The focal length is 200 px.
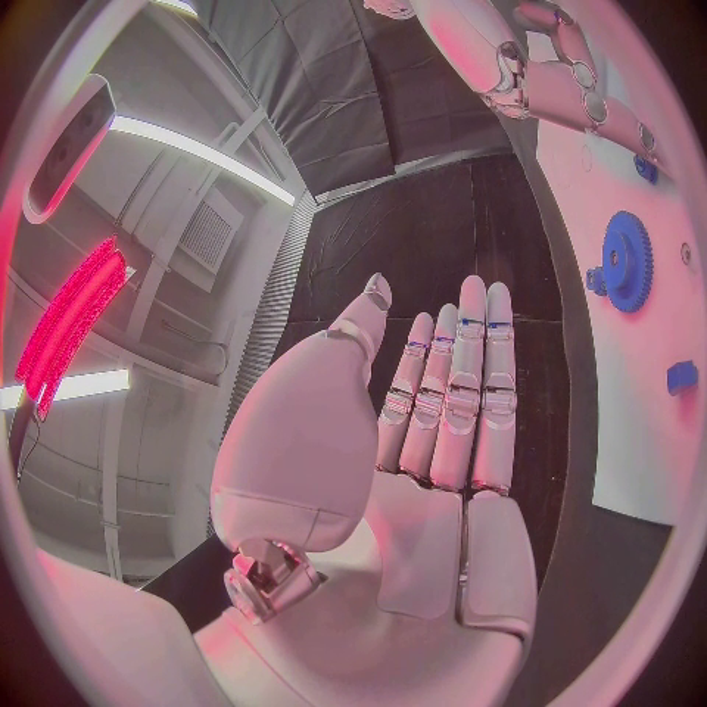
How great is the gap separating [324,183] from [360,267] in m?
0.67

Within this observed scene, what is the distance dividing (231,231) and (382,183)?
1387 millimetres

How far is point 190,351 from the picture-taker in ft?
4.27

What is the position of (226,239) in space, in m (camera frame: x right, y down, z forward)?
(-1.197, -0.846, 1.472)

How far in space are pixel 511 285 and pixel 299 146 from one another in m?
1.29

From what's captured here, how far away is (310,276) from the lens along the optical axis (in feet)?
3.86

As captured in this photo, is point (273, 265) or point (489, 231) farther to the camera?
point (273, 265)

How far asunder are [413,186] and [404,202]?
121 millimetres

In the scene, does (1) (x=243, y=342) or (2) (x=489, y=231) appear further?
(1) (x=243, y=342)

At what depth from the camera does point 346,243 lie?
42.28 inches

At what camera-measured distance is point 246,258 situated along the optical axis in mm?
1611

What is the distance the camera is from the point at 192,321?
1.31 meters

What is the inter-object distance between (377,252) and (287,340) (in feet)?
2.07

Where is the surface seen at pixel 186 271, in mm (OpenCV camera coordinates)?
(-1418, -555, 1240)

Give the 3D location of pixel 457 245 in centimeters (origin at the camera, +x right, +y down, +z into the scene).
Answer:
(41.4, -36.9, 72.7)

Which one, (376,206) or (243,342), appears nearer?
(376,206)

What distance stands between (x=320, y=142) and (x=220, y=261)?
118.2cm

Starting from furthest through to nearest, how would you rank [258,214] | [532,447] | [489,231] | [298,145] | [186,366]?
[258,214] > [186,366] > [298,145] > [489,231] > [532,447]

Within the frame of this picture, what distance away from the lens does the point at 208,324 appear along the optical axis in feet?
4.60

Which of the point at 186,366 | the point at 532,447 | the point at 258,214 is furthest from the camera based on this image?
the point at 258,214

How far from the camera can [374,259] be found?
931mm

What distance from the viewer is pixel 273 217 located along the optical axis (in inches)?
69.80

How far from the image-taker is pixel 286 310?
1.22 m
